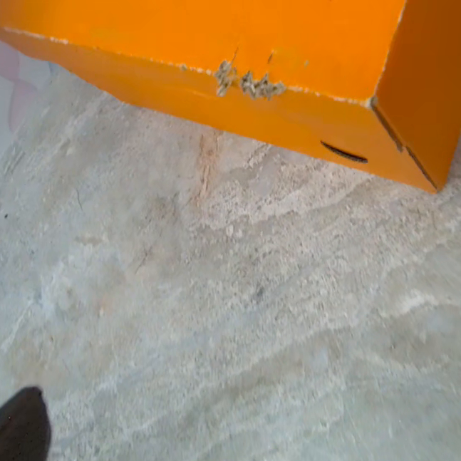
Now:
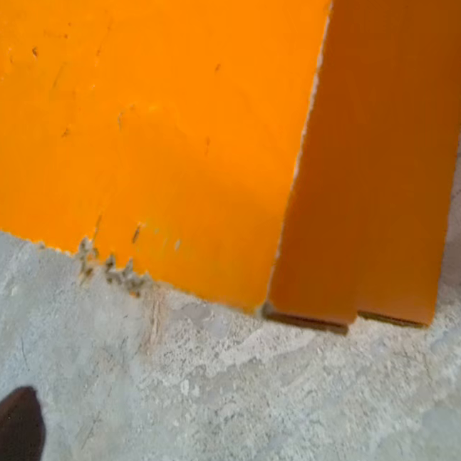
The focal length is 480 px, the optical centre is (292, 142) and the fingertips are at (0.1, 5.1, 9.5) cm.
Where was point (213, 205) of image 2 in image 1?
[334, 39]
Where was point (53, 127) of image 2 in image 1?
out of view
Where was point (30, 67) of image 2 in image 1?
out of view
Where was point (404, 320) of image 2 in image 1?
[429, 178]
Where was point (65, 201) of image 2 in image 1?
[203, 37]
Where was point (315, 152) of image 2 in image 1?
[413, 9]
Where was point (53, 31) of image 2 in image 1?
out of view
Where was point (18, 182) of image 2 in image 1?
[155, 27]
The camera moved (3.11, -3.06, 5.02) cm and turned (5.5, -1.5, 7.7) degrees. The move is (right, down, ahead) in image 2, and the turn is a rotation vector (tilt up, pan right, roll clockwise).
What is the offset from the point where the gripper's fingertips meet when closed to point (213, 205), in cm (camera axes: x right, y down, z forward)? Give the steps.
Same point in image 1: (334, 39)
Lens distortion: small, but non-square pixels can throw off triangulation
Depth: about 10.9 cm
Right of the camera = (x - centre x) * depth / focal length = (213 - 292) * 10.9 / 480 = -1.8 cm
Down from the camera = (y - centre y) * depth / focal length = (205 - 142) * 10.9 / 480 = 1.4 cm
From the fingertips = (right, down, depth) - fingertips = (-1.8, 1.4, 10.9) - (0.1, 5.1, 9.5) = (-1.9, -3.7, 1.4) cm
Between the fingers? no
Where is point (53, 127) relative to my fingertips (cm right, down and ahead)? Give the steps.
Same point in image 1: out of view, so can't triangulate
Depth: about 15.5 cm
Right of the camera = (x - centre x) * depth / focal length = (53 - 292) * 15.5 / 480 = -7.7 cm
Down from the camera = (y - centre y) * depth / focal length = (127 - 142) * 15.5 / 480 = -0.5 cm
From the fingertips = (right, down, depth) - fingertips = (-7.7, -0.5, 15.5) - (0.1, 5.1, 9.5) = (-7.8, -5.6, 6.0) cm
Between the fingers? no
